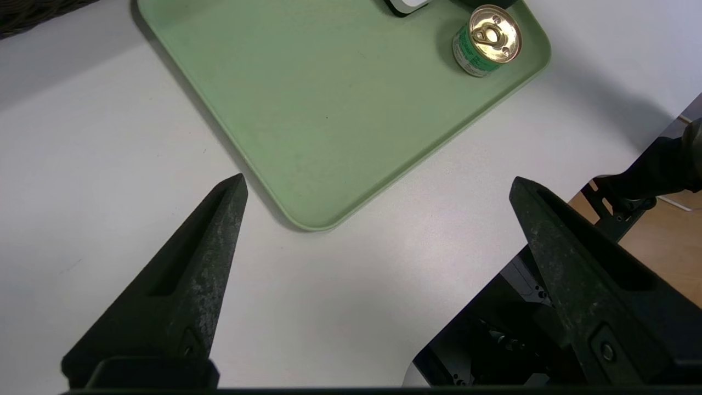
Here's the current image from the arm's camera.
- Along the viewing direction, how far away is the spot at x=496, y=309 (cm)?
= 44.3
- Looking at this photo, what's the depth of the spot at x=183, y=120 (cm)?
= 30.1
- Tell me the distance from the viewpoint to the spot at x=417, y=355. I need it in cm.
= 32.7
- What margin of depth does the spot at x=682, y=266 have over the spot at x=651, y=349 (cm)?
= 131.6
- Say the depth of the spot at x=113, y=53. I need it in cm.
= 29.4
- Find the distance between the spot at x=183, y=120 and the spot at x=113, y=53. I need it in cm.
= 7.9
- Depth estimate for the spot at x=204, y=255, please. I need it in cm.
= 8.4
